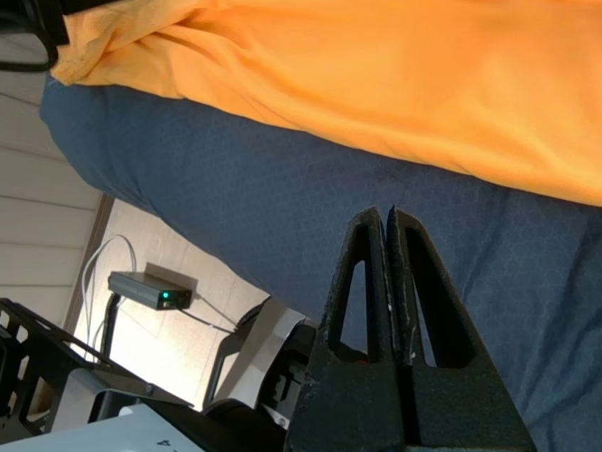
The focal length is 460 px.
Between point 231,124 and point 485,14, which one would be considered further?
point 231,124

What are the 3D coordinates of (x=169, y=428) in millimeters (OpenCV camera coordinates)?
(-121, 186, 428)

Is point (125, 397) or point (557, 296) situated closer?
point (557, 296)

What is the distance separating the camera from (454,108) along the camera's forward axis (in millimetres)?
249

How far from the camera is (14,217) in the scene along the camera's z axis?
1289 millimetres

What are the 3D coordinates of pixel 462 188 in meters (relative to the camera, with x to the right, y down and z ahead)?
(0.089, -0.021, 0.249)

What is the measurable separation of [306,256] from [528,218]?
0.158 m

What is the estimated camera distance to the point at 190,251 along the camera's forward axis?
124.9 cm

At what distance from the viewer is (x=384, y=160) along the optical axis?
0.284 m

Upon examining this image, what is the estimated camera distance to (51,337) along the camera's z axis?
547 millimetres

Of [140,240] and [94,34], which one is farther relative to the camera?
[140,240]

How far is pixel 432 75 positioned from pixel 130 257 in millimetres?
1305

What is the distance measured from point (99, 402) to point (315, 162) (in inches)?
13.20

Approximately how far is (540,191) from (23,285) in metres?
1.484

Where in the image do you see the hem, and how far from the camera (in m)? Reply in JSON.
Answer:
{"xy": [475, 170], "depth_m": 0.232}

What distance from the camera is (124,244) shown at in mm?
1441

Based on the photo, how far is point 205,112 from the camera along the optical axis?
1.266ft

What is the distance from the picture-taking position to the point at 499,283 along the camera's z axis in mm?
230
